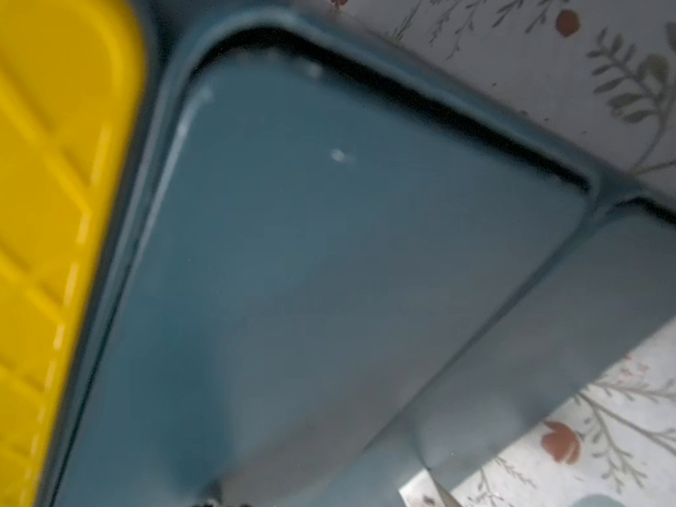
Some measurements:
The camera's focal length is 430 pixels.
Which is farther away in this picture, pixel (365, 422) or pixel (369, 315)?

pixel (365, 422)

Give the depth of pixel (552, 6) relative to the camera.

approx. 180 mm

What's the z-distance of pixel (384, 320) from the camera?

approx. 74 mm

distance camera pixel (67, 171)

approx. 34 mm

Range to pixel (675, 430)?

approx. 139 mm

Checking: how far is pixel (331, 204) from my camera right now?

approx. 53 mm

